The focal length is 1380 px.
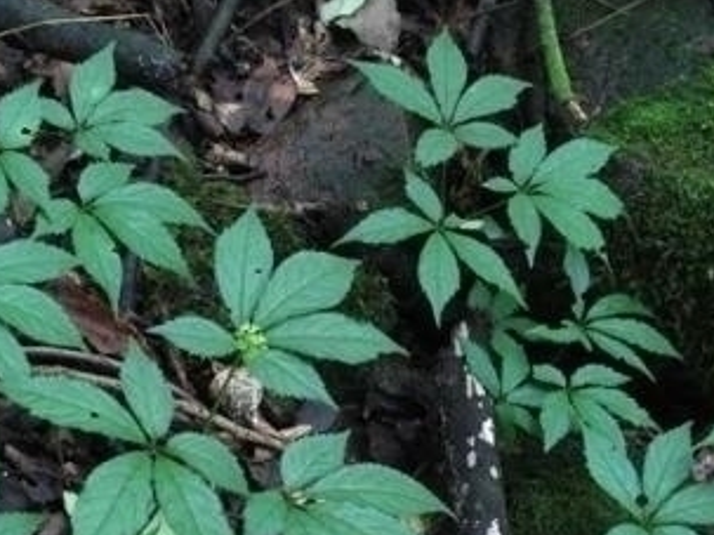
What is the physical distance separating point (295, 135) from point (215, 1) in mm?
526

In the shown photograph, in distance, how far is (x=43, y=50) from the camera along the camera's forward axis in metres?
3.09

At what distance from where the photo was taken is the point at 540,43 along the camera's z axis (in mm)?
3554

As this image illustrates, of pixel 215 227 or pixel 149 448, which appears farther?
pixel 215 227

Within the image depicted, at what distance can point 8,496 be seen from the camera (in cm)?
255

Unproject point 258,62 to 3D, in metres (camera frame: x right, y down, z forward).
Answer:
(-0.26, -0.54, 3.58)

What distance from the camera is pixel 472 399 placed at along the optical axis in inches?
115

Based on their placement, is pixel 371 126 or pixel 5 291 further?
pixel 371 126

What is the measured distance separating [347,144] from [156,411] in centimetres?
150

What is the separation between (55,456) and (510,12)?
1821mm

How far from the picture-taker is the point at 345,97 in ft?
11.4

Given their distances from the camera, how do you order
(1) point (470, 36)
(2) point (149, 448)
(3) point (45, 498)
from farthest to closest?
1. (1) point (470, 36)
2. (3) point (45, 498)
3. (2) point (149, 448)

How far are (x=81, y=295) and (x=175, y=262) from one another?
1.97ft

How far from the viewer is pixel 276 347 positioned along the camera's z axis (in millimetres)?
2177

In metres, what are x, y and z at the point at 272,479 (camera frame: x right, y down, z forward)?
(-0.17, 0.42, 2.75)

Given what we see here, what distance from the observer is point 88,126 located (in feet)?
8.06

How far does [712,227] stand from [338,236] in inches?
33.9

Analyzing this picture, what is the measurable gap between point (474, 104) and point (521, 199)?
0.23 meters

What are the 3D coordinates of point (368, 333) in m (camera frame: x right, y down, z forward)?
(0.02, 0.10, 2.18)

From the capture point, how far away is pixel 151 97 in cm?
254

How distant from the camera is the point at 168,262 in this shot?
7.39 ft

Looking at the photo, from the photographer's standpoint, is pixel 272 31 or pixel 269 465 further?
pixel 272 31

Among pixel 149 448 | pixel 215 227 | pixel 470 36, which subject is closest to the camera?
pixel 149 448
